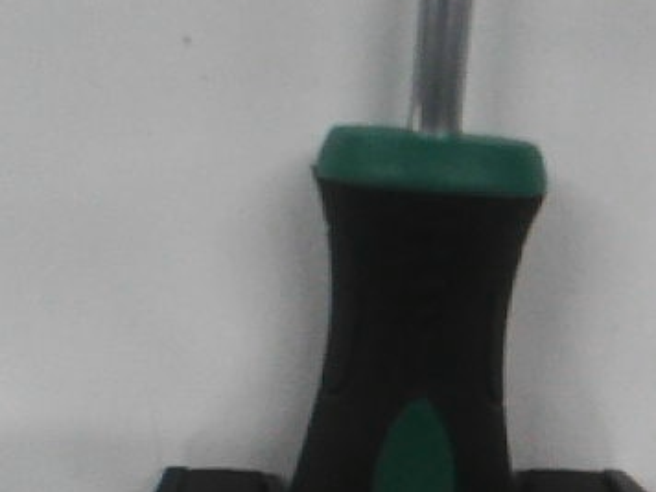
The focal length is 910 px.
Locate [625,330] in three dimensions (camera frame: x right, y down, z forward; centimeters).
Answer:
(4.2, 1.2, 12.5)

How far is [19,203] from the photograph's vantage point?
0.127 m

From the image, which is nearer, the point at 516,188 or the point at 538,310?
the point at 516,188

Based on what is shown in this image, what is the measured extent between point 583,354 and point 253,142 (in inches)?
2.14

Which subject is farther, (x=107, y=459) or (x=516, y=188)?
(x=107, y=459)

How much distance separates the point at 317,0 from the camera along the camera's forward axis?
11.9 centimetres

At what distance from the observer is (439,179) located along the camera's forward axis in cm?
10.0

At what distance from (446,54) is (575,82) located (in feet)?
0.068

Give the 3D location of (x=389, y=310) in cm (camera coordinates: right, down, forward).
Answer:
(0.7, 0.7, 10.2)

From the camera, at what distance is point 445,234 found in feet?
0.329

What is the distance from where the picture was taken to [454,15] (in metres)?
0.109

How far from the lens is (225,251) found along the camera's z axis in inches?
4.98

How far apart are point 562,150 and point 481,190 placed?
1.03 inches

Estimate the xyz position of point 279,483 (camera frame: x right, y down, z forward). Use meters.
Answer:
(-0.007, 0.033, 0.125)

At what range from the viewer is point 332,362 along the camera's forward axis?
0.108m

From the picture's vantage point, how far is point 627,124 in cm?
12.0

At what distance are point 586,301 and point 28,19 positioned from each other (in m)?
0.083

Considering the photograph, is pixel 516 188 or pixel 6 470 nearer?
pixel 516 188

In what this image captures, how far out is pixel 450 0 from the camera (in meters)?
0.109

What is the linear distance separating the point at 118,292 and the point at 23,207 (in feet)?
0.055
